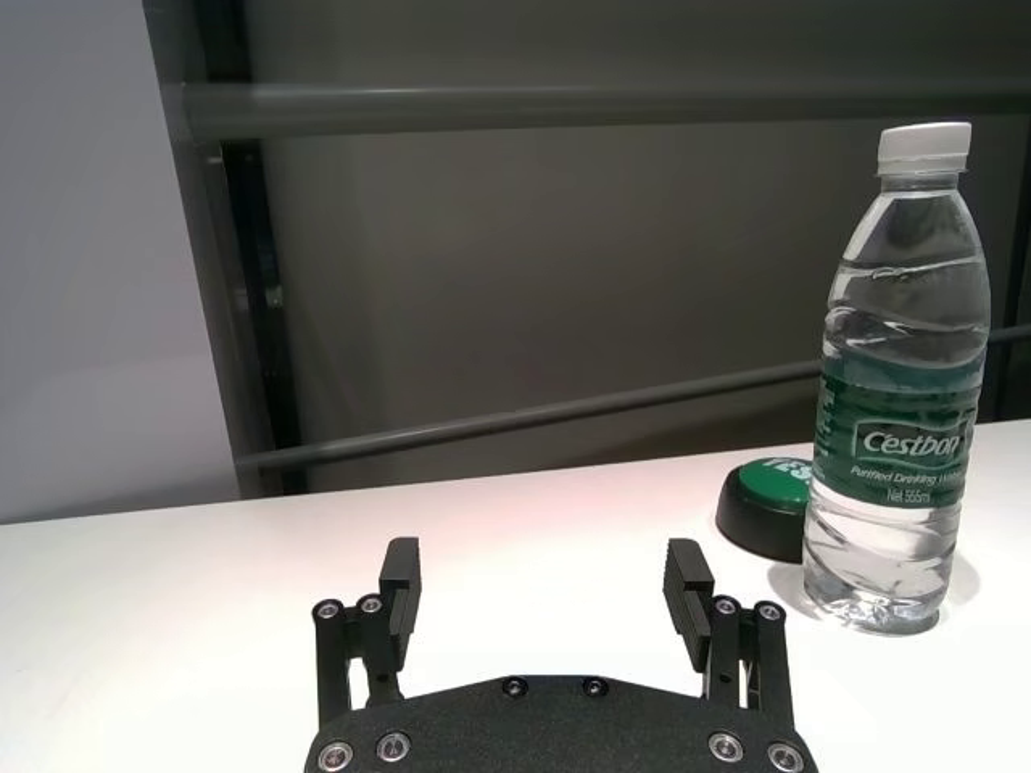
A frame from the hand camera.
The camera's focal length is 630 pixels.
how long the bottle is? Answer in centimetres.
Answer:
approximately 21.7 centimeters
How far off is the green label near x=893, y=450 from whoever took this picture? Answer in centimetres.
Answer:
approximately 26.0 centimeters
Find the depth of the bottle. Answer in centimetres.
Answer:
approximately 24.7 centimeters
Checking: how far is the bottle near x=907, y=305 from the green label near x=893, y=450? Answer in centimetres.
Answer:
approximately 6.0 centimeters
